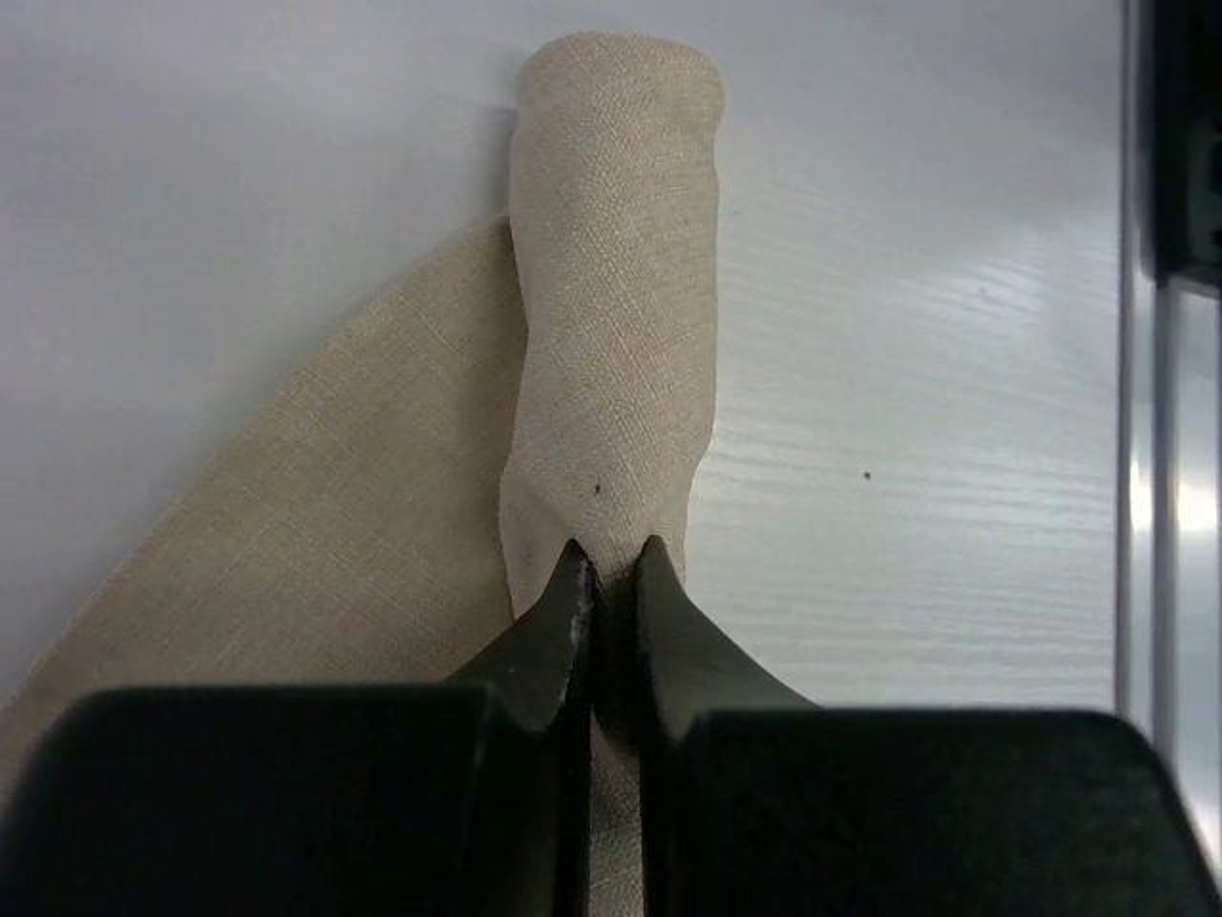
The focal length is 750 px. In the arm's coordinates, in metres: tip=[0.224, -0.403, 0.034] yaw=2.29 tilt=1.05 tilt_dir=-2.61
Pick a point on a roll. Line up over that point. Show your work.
Roll: at (621, 287)
Spot straight below the gripper: (579, 557)
Error right in the picture ≈ -0.001 m
Error up in the picture ≈ 0.052 m
Picture right, in the arm's axes = (cos(yaw), sin(yaw)) = (cos(2.29), sin(2.29)) = (-0.659, 0.752)
Picture up, in the arm's axes = (-sin(yaw), cos(yaw)) = (-0.752, -0.659)
Move = error right × picture right + error up × picture up = -0.001 × (-0.659, 0.752) + 0.052 × (-0.752, -0.659) = (-0.038, -0.035) m
New position = tip + move = (0.224, -0.403) + (-0.038, -0.035) = (0.186, -0.438) m
Distance to move = √((-0.038)² + (-0.035)²) = 0.052 m
Already lined up (within 0.02 m)? 0.052 ≥ 0.02, so no
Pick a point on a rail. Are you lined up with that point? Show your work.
Rail: at (1165, 574)
Spot straight below the gripper: (579, 557)
Error right in the picture ≈ 0.190 m
Error up in the picture ≈ -0.007 m
Picture right, in the arm's axes = (cos(yaw), sin(yaw)) = (cos(2.29), sin(2.29)) = (-0.659, 0.752)
Picture up, in the arm's axes = (-sin(yaw), cos(yaw)) = (-0.752, -0.659)
Move = error right × picture right + error up × picture up = 0.190 × (-0.659, 0.752) + (-0.007) × (-0.752, -0.659) = (-0.120, 0.147) m
New position = tip + move = (0.224, -0.403) + (-0.120, 0.147) = (0.104, -0.256) m
Distance to move = √((-0.120)² + 0.147²) = 0.190 m
Lined up (within 0.02 m)? 0.190 ≥ 0.02, so no
